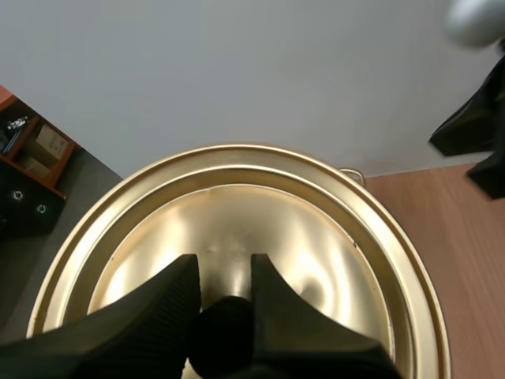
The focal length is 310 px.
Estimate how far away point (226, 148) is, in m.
0.148
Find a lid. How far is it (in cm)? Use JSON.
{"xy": [223, 204], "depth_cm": 15.0}
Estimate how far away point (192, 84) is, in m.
0.395
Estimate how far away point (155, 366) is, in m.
0.080
